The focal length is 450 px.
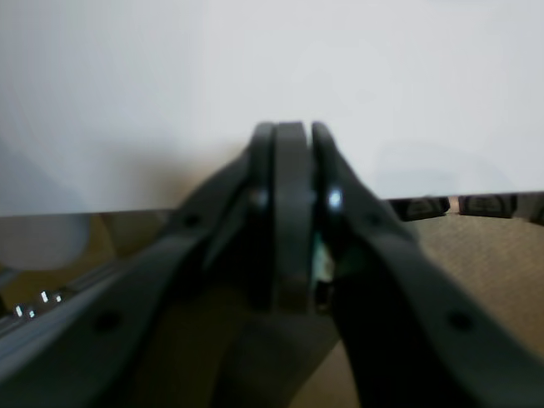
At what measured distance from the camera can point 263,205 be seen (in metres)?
0.095

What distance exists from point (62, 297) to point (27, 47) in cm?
27.3

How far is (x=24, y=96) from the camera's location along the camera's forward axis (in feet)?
0.944

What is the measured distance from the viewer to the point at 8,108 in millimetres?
298

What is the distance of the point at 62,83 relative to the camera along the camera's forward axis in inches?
10.61

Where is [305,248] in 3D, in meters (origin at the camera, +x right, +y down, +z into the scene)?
(0.007, 0.009, 0.095)

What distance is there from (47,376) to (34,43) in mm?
264

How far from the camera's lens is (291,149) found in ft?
0.337

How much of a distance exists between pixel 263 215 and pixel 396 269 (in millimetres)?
33

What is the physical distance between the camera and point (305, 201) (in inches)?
3.69

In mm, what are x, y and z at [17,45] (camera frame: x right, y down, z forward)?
(-153, -96, 272)

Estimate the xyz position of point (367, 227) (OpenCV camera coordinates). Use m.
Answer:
(0.018, 0.004, 0.084)

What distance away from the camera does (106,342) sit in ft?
0.204

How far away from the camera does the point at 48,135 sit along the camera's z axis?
11.52 inches

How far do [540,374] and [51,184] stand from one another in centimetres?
31.5

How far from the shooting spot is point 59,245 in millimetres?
755
